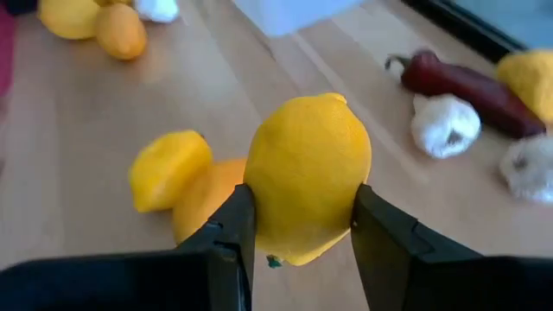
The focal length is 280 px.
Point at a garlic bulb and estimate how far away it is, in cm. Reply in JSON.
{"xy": [446, 120], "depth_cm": 20.6}
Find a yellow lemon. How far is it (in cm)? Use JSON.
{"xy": [308, 165], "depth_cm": 9.2}
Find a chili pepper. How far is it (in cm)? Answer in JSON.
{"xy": [433, 78], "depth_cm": 24.7}
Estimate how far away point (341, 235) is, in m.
0.102
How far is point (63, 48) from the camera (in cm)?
35.6
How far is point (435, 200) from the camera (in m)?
0.213
